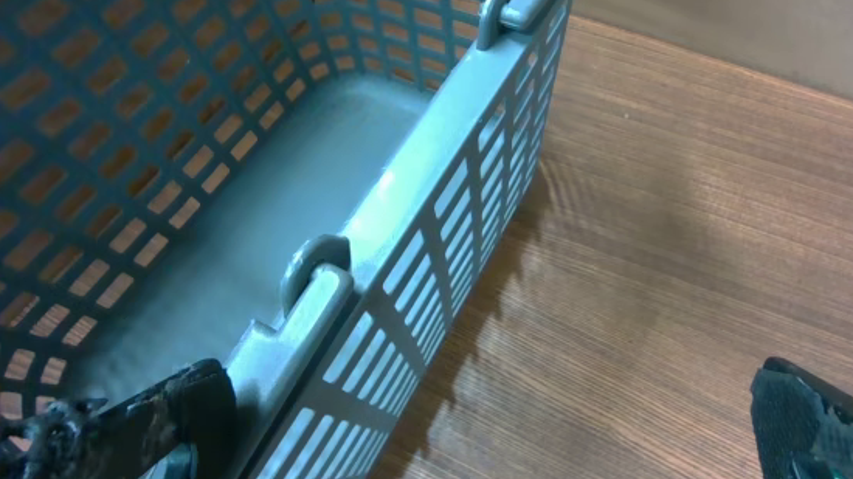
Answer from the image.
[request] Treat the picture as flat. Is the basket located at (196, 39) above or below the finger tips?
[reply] above
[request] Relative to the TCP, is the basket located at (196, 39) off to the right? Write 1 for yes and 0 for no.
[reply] 0
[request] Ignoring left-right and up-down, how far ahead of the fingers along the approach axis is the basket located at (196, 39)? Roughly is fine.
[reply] 0.29m
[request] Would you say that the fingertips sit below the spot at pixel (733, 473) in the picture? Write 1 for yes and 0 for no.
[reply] 0
